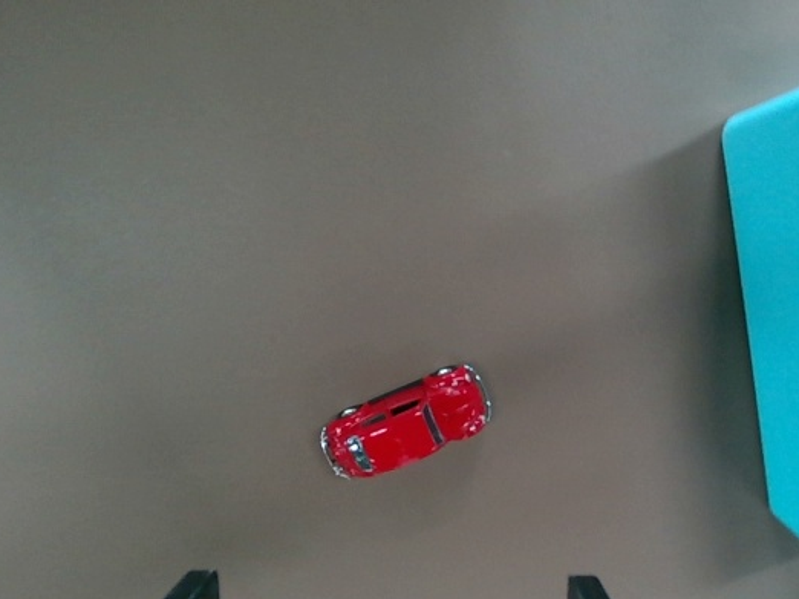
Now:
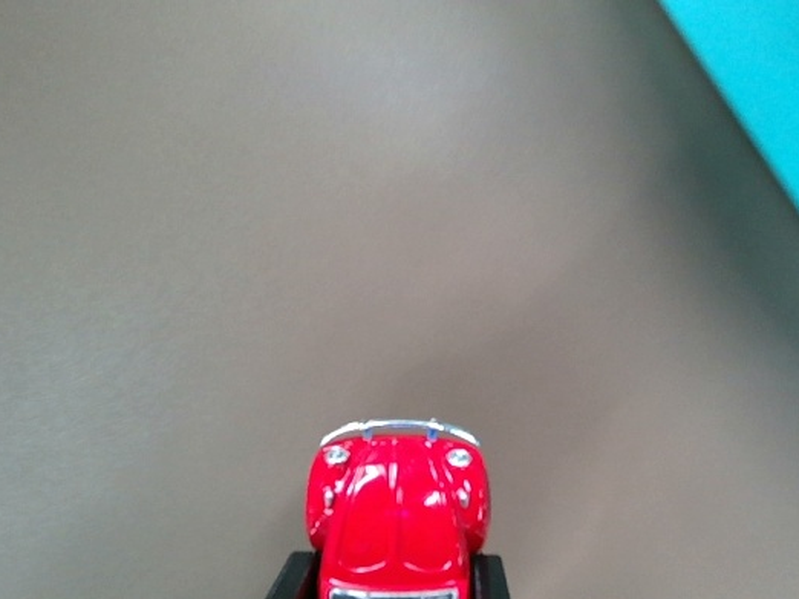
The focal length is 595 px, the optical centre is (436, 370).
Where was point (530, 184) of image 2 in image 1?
[643, 317]
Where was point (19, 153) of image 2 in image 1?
[415, 199]
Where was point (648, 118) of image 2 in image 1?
[714, 309]
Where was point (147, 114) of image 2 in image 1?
[483, 206]
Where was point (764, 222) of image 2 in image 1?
[747, 386]
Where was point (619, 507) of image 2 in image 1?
[608, 499]
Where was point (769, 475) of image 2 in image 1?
[690, 517]
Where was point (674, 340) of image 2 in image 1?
[675, 425]
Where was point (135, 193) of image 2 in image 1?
[457, 241]
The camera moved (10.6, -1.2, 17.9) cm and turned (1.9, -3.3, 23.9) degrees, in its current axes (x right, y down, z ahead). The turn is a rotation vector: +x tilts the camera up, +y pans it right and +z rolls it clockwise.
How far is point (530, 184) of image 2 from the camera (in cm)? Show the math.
Match in image 1: (643, 317)
Lens distortion: small
With the camera's turn undone = (643, 317) rotated by (-1.9, 3.3, -23.9) degrees = (644, 248)
Shift in x = 644 - 530 = 114 px
Pixels from centre = 644 - 436 = 208 px
Depth = (focal length × move right - pixels from centre × move ahead) / shift = (595 × 10.6 - 208 × 17.9) / 114 = (6307 - 3723.2) / 114 = 2583.8 / 114 = 22.7 cm
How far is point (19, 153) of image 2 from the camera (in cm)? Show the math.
Match in image 1: (415, 199)
Lens distortion: small
With the camera's turn undone = (415, 199) rotated by (-1.9, 3.3, -23.9) degrees = (386, 236)
Shift in x = 386 - 19 = 367 px
Pixels from centre = 386 - 436 = -50 px
Depth = (focal length × move right - pixels from centre × move ahead) / shift = (595 × 10.6 - (-50) × 17.9) / 367 = (6307 - (-895)) / 367 = 7202 / 367 = 19.6 cm
